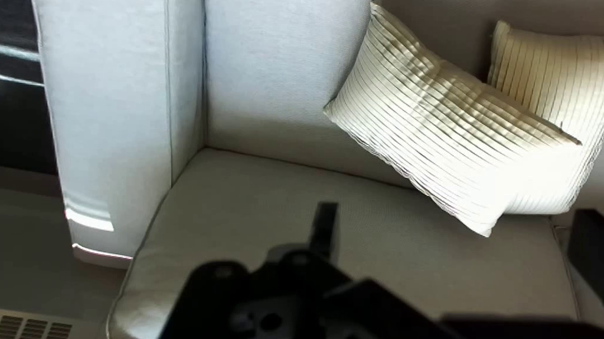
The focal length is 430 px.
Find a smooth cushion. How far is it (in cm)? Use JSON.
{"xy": [237, 208], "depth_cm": 89.9}
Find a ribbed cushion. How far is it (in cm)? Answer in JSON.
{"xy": [445, 128], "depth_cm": 74.3}
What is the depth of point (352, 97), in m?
0.82
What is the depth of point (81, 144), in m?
0.85
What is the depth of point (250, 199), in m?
0.92
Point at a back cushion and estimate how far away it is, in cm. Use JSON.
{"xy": [284, 13], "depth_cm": 81.7}
